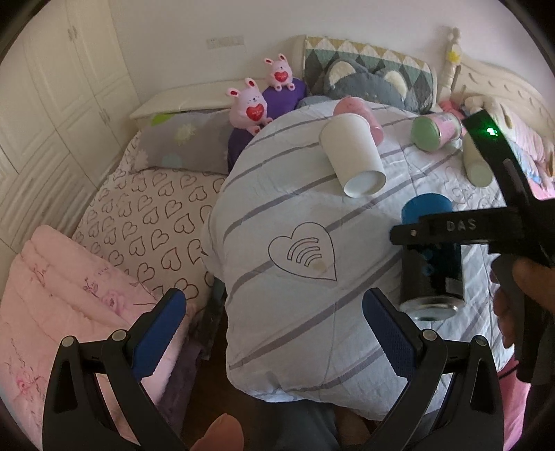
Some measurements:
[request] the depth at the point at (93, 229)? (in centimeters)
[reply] Approximately 79.1cm.
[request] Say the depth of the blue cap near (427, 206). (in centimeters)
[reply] Approximately 16.8cm.
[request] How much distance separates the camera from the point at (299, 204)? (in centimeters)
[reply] Approximately 23.5cm.
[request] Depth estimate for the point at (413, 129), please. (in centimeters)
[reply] Approximately 29.1cm.
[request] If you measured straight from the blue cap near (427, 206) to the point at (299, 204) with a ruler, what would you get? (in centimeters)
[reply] Approximately 13.9cm.
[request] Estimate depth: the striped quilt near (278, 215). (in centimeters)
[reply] Approximately 22.9cm.
